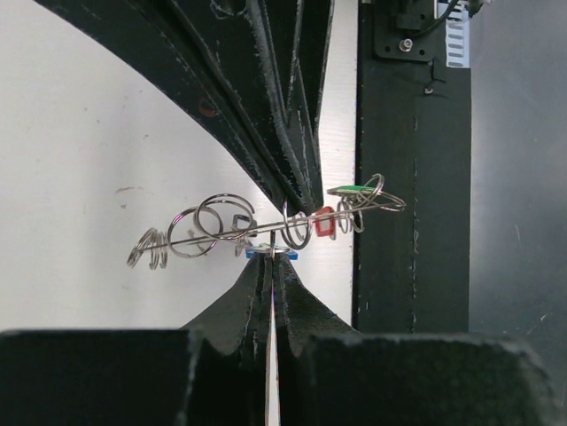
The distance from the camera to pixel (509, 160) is 0.443 m.
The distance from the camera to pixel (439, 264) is 0.423 m.
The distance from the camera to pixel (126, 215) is 0.373 m.
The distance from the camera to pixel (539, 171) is 0.449 m.
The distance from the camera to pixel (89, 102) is 0.371 m.
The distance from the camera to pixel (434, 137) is 0.427 m.
